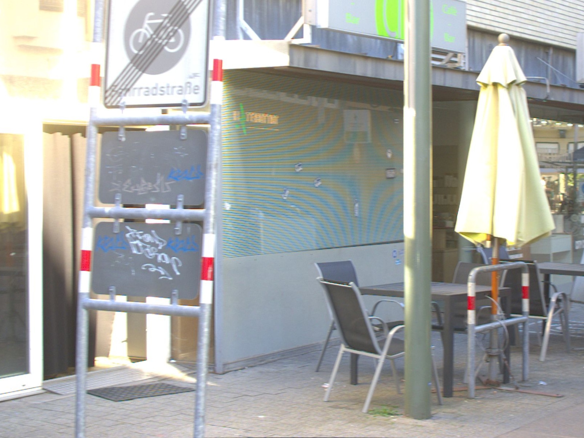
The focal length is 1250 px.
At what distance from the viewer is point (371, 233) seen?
1215 centimetres

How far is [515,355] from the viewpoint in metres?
11.4

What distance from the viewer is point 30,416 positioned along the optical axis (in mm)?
8341

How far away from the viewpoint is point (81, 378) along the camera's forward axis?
31.9 feet

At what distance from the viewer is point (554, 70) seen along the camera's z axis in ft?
51.5

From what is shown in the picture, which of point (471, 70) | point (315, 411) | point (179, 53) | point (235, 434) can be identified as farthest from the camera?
point (471, 70)

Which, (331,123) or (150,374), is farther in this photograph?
(331,123)

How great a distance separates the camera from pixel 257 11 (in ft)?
34.5

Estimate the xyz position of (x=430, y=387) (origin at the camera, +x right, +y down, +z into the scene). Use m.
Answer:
(0.92, 1.11, 8.29)

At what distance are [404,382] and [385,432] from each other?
1880 millimetres

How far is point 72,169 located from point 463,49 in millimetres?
4226

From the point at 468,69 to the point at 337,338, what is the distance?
346 centimetres

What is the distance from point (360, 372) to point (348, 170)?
247 centimetres

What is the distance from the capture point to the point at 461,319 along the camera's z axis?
1028cm

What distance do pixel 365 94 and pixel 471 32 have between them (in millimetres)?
1173

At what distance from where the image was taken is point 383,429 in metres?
8.07

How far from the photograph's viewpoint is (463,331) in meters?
9.83

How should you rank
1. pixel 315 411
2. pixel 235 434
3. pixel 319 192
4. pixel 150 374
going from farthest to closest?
pixel 319 192
pixel 150 374
pixel 315 411
pixel 235 434

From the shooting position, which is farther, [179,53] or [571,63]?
[571,63]

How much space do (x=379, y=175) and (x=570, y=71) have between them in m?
4.95

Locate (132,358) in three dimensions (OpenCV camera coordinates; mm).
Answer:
(-1339, 1164, 10517)

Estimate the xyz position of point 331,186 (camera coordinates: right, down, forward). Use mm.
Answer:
(361, -295, 11465)

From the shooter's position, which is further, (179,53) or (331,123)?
(331,123)
